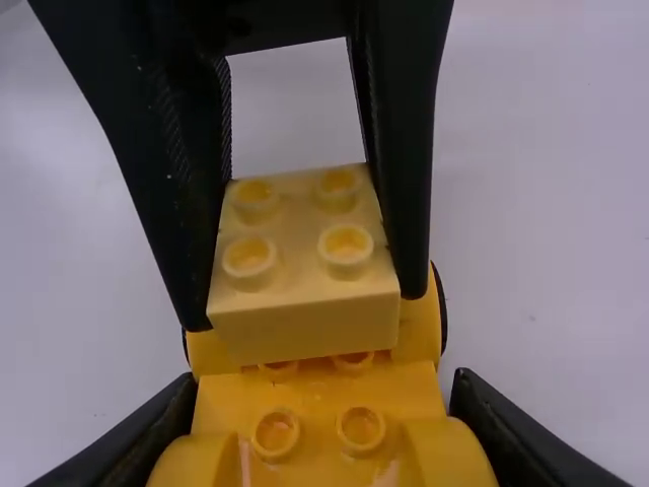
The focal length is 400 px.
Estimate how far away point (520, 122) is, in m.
0.180
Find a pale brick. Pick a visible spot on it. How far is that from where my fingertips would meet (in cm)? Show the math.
Where the fingertips would meet: at (328, 394), depth ≈ 9.5 cm
Pale brick: at (306, 259), depth ≈ 7.5 cm
Ahead = object depth - fingertip depth = 7.5 - 9.5 = -2.0 cm
Right of the fingertips ≈ -0.4 cm
Down from the fingertips ≈ -3.3 cm
Total distance = sqrt(ahead^2 + right^2 + down^2) = sqrt((-2.0)^2 + (-0.4)^2 + (-3.3)^2) = 3.9 cm
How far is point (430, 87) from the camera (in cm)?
6.1
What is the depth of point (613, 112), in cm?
18.2
